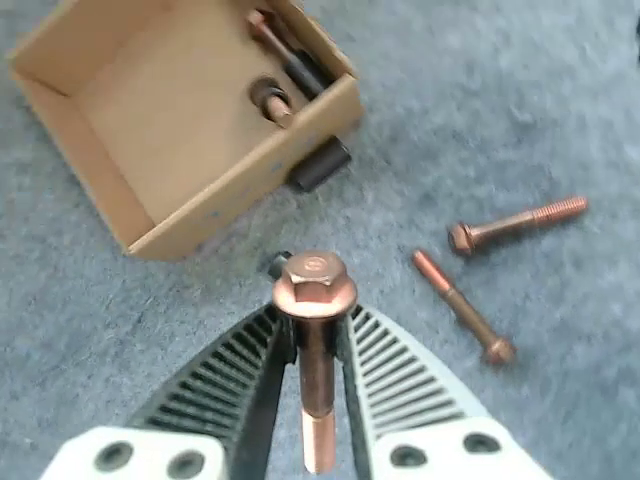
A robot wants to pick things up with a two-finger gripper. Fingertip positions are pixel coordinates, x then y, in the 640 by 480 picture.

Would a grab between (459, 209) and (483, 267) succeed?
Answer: Yes

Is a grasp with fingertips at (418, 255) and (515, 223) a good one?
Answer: No

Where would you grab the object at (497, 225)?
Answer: [[488, 197], [511, 263]]

